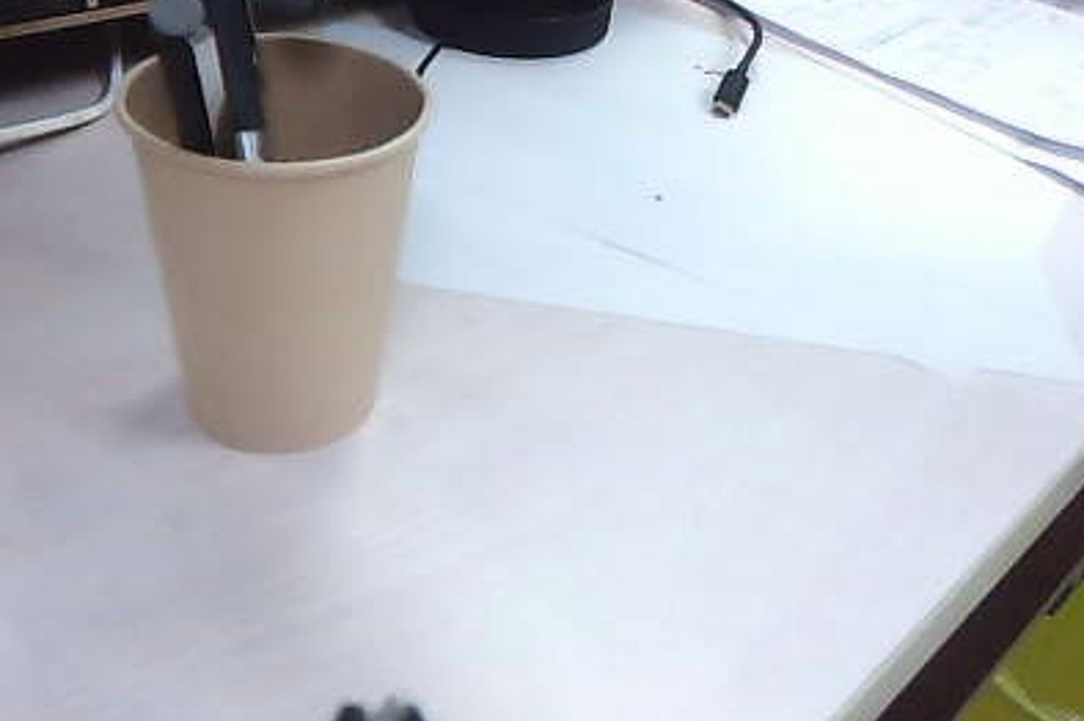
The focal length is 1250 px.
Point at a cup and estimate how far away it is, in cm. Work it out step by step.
Location: (279, 246)
Edges: (161, 268), (401, 219)
Apparent span = sqrt((401 - 161)^2 + (268 - 219)^2) = 245 px
Actual span ≈ 6.1 cm
Distance = focal length * actual span / apparent span = 1250 * 6.1 / 245 = 31.1 cm
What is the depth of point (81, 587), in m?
0.288
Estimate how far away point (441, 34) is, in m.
0.578
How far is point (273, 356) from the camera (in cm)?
31.3
